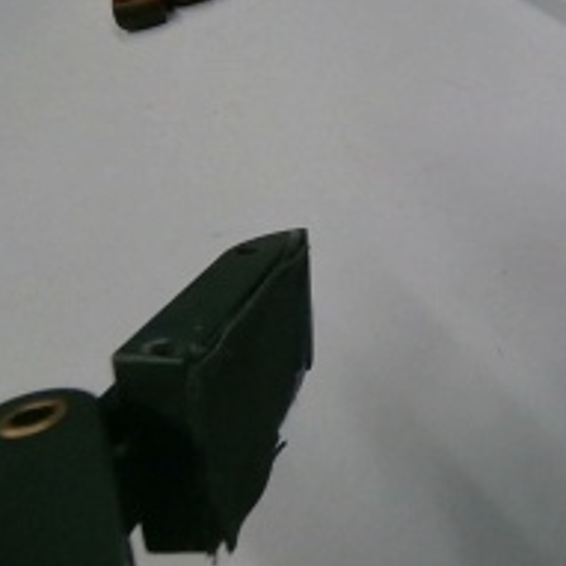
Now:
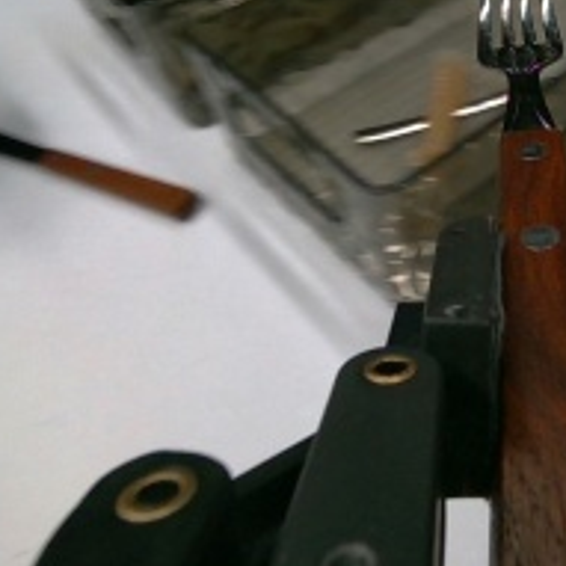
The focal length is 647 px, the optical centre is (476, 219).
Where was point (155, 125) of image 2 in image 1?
out of view
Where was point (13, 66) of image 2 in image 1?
out of view
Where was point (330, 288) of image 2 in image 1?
out of view
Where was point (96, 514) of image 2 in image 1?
on the gripper
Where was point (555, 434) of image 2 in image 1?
on the gripper
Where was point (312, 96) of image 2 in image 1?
out of view
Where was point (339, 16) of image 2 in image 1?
out of view
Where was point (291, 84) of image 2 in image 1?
out of view
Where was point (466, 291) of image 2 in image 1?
on the gripper
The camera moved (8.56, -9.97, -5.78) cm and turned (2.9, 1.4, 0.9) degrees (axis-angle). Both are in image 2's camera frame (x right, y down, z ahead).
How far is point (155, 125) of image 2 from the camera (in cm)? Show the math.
In image 1: out of view, so can't triangulate
Estimated depth: about 36.3 cm
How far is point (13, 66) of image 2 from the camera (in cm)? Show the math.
In image 1: out of view, so can't triangulate
Estimated depth: about 41.0 cm
